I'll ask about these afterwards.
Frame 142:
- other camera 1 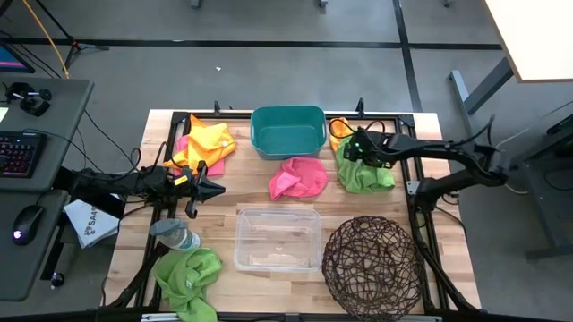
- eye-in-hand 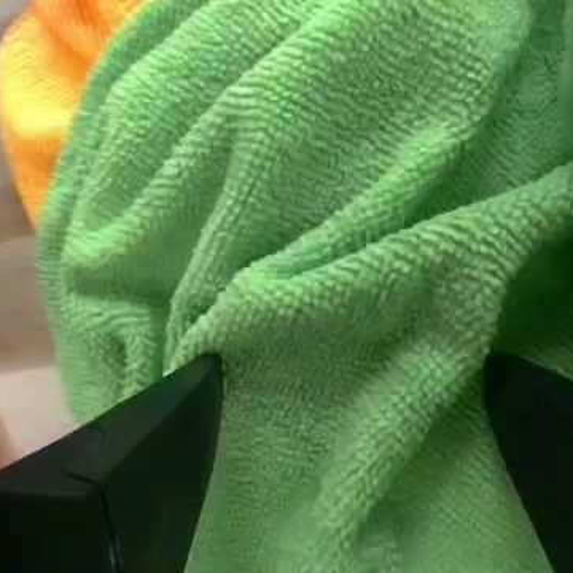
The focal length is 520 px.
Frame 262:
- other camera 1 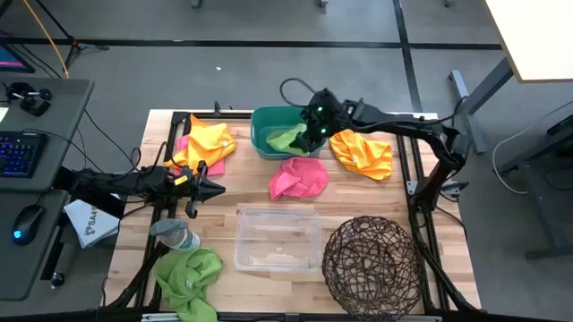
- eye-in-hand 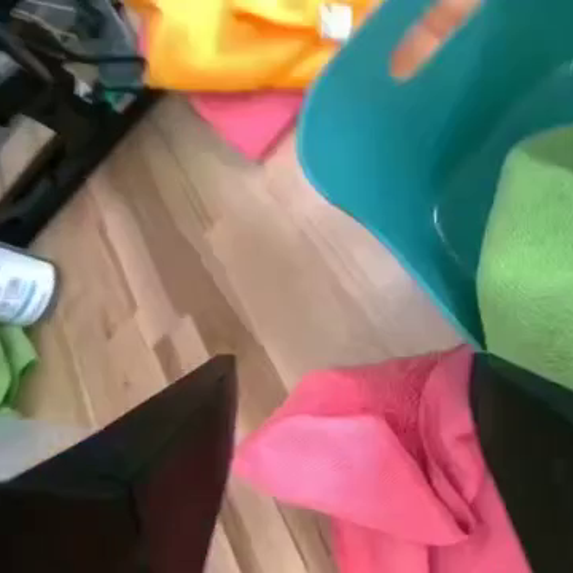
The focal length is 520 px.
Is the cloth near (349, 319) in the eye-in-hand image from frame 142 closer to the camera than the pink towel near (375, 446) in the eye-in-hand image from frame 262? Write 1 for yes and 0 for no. 1
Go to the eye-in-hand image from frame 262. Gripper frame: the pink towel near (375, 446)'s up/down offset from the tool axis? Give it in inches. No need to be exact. Down 4 inches.
